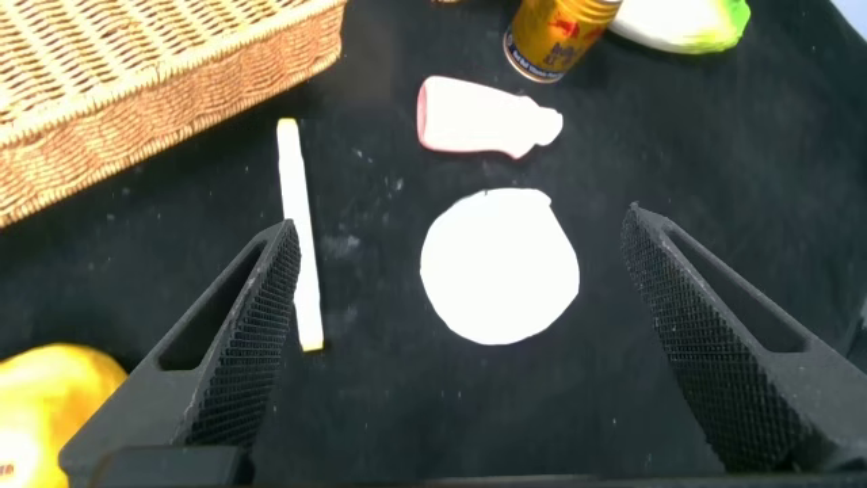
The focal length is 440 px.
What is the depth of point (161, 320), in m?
0.247
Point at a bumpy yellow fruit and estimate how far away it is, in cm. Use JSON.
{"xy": [61, 378], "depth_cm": 18.2}
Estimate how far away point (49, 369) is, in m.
0.184
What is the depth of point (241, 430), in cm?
8.5
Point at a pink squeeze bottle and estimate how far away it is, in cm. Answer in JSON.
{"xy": [474, 117], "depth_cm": 32.1}
